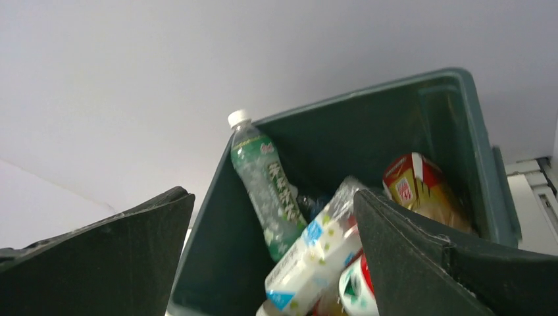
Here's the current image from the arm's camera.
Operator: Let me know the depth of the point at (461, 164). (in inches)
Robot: Roughly 14.1 in from the viewpoint.
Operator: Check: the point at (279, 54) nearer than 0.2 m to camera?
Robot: No.
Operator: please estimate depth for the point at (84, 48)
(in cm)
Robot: Roughly 46.4 cm from the viewpoint.
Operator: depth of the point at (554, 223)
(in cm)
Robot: Close to 44.4 cm.
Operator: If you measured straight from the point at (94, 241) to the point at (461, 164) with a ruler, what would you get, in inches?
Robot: Looks like 15.7 in.
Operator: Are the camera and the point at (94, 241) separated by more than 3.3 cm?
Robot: Yes.
